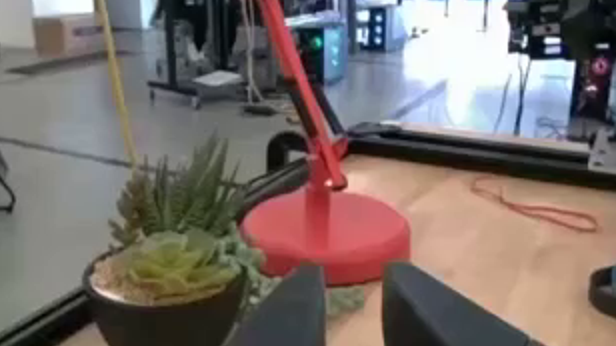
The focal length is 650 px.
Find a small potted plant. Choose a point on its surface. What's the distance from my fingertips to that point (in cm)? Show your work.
Where the fingertips would meet: pixel (349, 282), depth ≈ 11.0 cm
Small potted plant: pixel (171, 281), depth ≈ 37.0 cm
Forward = object depth − fingertip depth = 37.0 − 11.0 = 26.0 cm
Right of the fingertips ≈ -7.8 cm
Down from the fingertips ≈ 4.5 cm
Straight-line distance = √(forward² + right² + down²) = √(26.0² + (-7.8)² + 4.5²) = 27.5 cm
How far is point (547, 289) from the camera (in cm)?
49.8
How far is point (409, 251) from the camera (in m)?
0.550
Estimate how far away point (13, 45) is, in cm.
528.1
